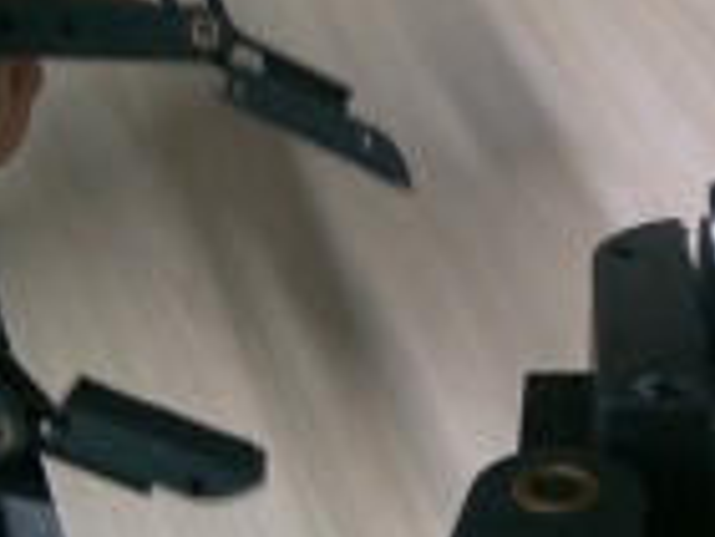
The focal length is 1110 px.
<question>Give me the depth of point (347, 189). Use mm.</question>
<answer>291</answer>
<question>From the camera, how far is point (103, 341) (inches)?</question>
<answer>13.2</answer>
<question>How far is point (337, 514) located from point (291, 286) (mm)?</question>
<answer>60</answer>
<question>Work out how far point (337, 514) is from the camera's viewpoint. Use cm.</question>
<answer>27.3</answer>
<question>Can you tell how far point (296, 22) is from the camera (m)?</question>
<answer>0.314</answer>
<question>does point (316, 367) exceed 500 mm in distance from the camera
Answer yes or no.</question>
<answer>no</answer>
